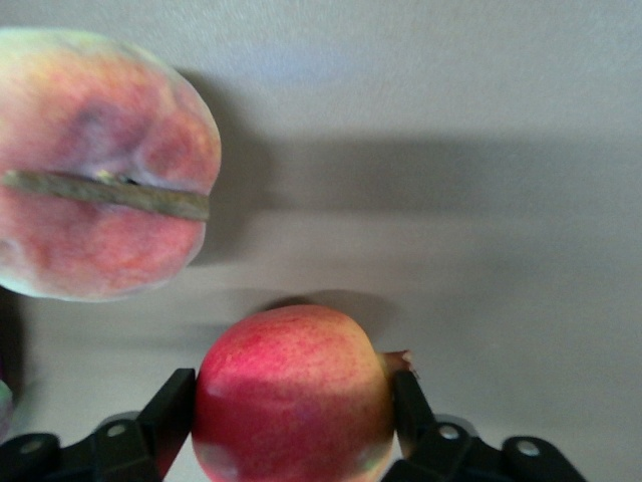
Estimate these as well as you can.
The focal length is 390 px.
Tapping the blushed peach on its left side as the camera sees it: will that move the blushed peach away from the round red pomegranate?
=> No
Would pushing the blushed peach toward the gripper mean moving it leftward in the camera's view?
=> No
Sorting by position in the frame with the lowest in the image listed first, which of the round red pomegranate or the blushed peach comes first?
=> The round red pomegranate
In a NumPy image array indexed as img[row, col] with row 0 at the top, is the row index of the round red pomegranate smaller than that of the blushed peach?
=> No
